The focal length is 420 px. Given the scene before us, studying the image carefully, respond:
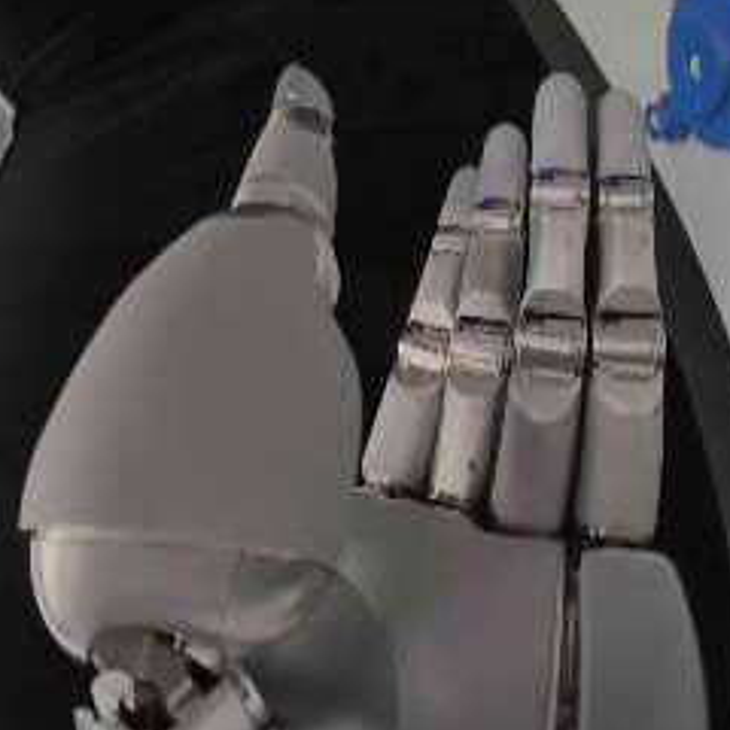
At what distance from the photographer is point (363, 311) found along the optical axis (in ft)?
2.41

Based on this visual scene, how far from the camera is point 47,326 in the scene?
3.189 ft

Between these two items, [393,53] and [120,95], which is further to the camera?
[120,95]

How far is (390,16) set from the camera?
0.85 metres

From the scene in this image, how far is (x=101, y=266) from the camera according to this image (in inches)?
37.27

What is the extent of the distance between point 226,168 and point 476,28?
0.65m

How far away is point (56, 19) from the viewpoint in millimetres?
1042

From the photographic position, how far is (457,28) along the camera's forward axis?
79.5 centimetres

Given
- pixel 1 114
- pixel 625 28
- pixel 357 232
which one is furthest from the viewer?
pixel 1 114

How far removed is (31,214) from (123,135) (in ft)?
1.52

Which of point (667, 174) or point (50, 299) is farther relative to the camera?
point (50, 299)

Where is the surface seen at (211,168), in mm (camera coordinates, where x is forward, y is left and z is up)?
(898, 373, 370)

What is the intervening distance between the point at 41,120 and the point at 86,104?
0.35 m

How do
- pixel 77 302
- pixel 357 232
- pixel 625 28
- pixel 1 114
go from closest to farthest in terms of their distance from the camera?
1. pixel 625 28
2. pixel 357 232
3. pixel 77 302
4. pixel 1 114

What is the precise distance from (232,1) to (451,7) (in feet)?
2.31

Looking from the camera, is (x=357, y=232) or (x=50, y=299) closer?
(x=357, y=232)

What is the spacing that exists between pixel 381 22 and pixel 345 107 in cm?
23.4

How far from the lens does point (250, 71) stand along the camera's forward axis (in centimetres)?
93.2

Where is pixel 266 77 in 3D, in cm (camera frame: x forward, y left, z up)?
(90.5, 24.9, 57.3)

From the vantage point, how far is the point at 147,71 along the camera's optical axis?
1068 millimetres

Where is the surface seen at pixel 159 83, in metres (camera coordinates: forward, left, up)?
(1.032, 0.635, 0.670)

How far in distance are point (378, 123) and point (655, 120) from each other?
2.336ft

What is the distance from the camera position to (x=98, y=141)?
1.07 metres
